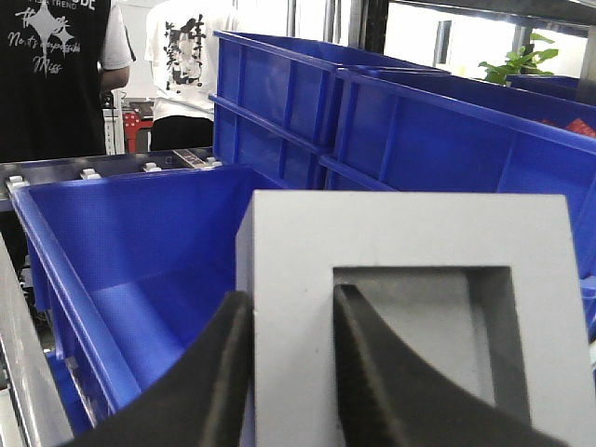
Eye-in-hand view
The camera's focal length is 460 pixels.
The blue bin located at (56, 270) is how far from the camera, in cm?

42.3 cm.

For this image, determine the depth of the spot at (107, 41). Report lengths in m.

1.370 m.

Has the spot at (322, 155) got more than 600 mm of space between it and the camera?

Yes.

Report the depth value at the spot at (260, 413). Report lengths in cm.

10.9 cm.

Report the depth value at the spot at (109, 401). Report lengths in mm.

308 mm.

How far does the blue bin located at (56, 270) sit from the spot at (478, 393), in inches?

15.5 in.

